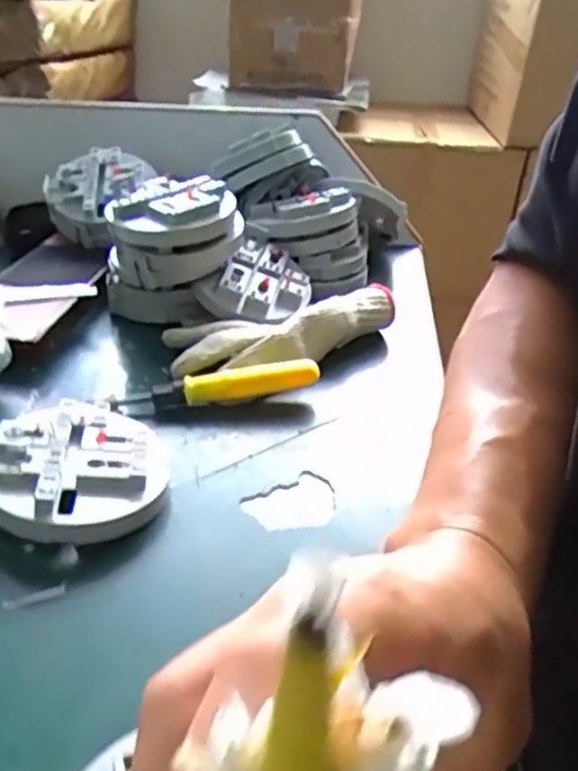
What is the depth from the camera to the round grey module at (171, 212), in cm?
55.6
